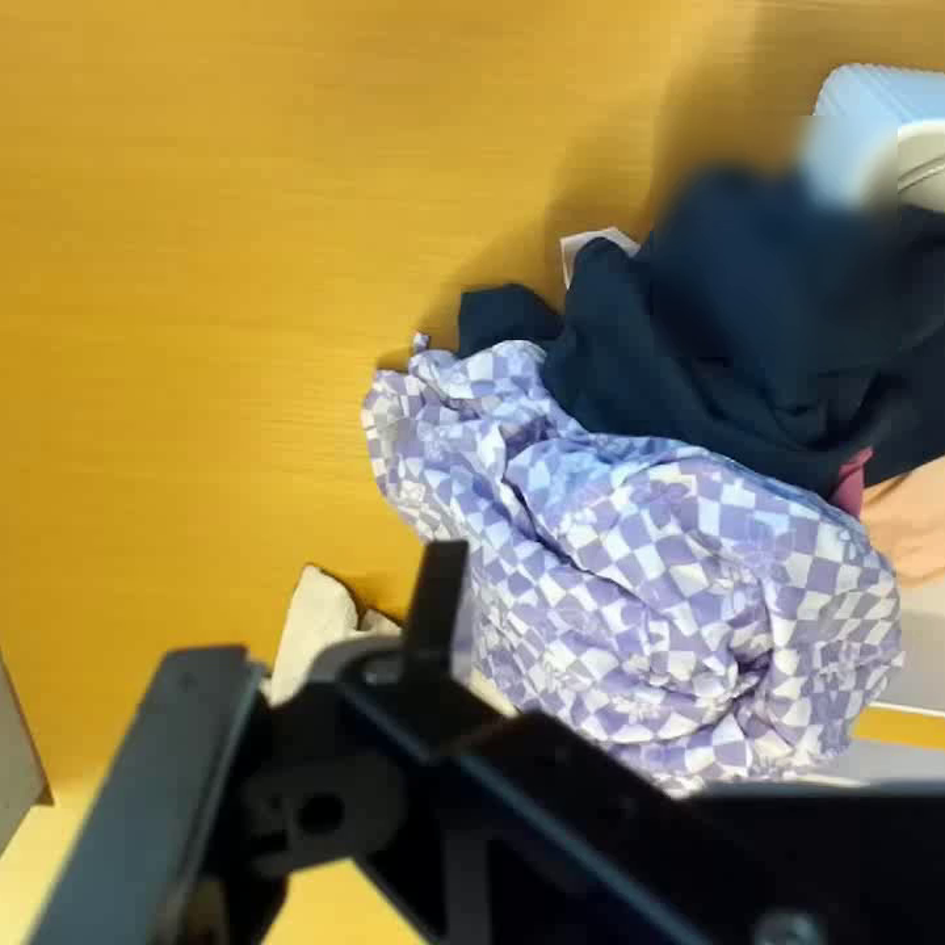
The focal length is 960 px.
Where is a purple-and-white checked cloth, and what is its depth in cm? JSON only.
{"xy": [685, 592], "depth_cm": 44.6}
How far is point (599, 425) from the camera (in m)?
0.488
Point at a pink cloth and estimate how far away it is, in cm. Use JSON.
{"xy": [848, 494], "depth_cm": 48.0}
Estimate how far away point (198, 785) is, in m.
0.092
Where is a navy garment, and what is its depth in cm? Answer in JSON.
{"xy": [807, 332], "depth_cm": 41.7}
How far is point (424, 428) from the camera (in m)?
0.576
